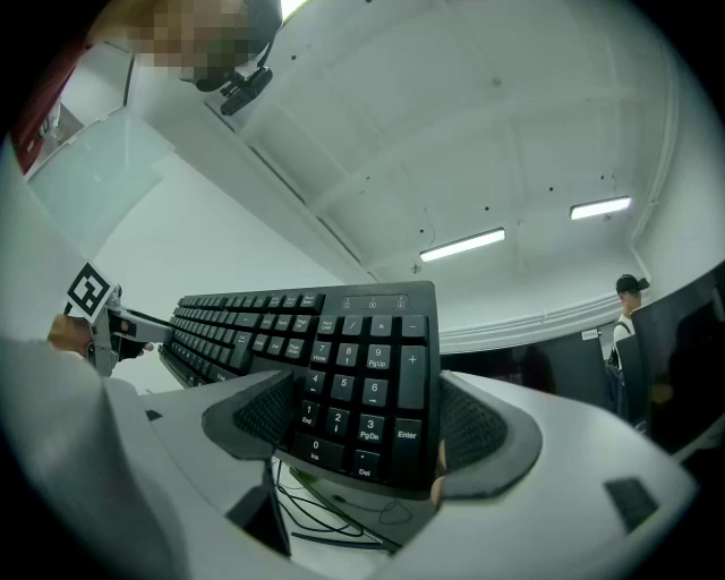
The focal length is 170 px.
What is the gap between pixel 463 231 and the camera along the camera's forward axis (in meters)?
2.550

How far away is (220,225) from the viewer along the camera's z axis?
50.41 inches

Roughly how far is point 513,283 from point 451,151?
2488 mm

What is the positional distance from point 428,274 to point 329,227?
2.242 metres

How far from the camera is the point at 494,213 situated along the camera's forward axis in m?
2.144

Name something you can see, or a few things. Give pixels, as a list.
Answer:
- person (627,306)

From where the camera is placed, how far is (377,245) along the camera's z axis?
3174mm

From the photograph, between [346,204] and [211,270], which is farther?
[346,204]

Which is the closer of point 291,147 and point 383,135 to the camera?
point 383,135

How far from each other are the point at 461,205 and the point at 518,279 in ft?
5.811

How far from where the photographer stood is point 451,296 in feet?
10.784

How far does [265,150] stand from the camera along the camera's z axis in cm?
187.1

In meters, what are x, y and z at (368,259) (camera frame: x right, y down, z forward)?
(0.077, -0.587, 3.422)

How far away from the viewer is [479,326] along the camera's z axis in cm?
248.6

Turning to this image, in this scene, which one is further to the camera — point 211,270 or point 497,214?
point 497,214

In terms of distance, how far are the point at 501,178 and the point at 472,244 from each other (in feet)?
3.394

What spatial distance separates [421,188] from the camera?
2135 mm

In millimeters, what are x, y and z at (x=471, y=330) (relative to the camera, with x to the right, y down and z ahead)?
(1790, 692, 2558)
